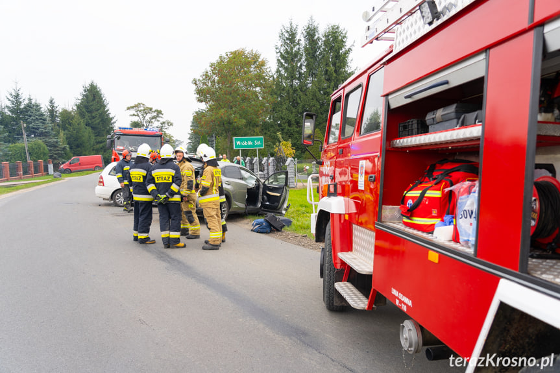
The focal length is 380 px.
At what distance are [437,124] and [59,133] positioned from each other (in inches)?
2716

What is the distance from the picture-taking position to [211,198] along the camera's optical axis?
7.38m

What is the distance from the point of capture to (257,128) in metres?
42.3

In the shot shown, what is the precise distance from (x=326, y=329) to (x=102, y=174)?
39.2 ft

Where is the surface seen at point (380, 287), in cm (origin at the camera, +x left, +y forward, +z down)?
(-75, 280, 75)

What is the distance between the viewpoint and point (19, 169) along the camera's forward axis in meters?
32.7

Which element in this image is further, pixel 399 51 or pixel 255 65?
pixel 255 65

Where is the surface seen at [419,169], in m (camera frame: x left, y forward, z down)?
(-1.15, 3.11, -0.14)

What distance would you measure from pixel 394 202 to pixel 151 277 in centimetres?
386

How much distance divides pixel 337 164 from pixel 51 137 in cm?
5761

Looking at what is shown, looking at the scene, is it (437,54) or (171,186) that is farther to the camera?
(171,186)

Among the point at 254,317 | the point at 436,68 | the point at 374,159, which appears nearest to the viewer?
the point at 436,68

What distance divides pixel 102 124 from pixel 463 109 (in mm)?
80031

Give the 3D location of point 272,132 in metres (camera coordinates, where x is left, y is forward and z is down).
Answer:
(0.91, 43.94, -6.27)

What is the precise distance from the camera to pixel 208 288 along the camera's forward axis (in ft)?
16.3

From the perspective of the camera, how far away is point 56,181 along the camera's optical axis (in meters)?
28.1

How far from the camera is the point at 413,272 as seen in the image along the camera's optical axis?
2.30 metres

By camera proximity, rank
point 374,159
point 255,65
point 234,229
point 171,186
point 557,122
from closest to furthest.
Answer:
point 557,122
point 374,159
point 171,186
point 234,229
point 255,65

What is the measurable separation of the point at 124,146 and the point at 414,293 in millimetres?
17155

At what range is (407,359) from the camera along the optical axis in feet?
10.3

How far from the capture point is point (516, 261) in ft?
4.99

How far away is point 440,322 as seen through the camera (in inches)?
78.9

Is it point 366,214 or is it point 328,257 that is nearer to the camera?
point 366,214
